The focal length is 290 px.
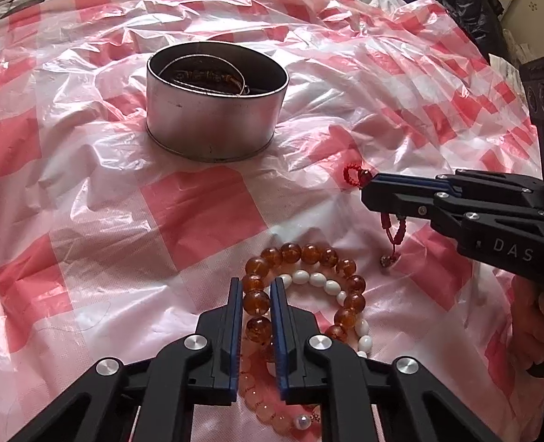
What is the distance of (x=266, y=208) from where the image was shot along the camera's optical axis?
16.5cm

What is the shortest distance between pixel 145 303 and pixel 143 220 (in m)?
0.04

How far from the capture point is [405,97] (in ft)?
0.97

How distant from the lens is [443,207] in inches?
5.04

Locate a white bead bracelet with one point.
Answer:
[331,286]

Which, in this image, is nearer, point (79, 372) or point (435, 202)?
point (79, 372)

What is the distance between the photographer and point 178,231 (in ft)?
0.47

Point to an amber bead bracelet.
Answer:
(319, 259)

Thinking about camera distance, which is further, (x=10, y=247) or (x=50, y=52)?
(x=50, y=52)

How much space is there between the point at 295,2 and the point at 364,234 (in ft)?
1.56

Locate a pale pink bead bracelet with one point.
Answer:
[268,410]

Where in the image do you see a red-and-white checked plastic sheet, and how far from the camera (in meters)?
(77, 201), 0.133 meters

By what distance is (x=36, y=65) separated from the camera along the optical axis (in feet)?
0.54

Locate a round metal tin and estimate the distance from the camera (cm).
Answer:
(215,108), 14.9 cm

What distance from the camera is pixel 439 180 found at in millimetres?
154

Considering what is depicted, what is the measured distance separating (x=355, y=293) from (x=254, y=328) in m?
0.06

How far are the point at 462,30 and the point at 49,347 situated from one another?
0.98 m

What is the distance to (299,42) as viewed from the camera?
1.103 ft

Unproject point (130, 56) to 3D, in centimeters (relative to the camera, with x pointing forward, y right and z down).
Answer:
(22.6, -13.8, -16.5)

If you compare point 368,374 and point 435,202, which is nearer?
point 368,374

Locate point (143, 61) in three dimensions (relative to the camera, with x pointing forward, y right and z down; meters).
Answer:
(0.224, -0.120, -0.153)

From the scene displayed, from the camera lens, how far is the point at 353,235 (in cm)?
17.6
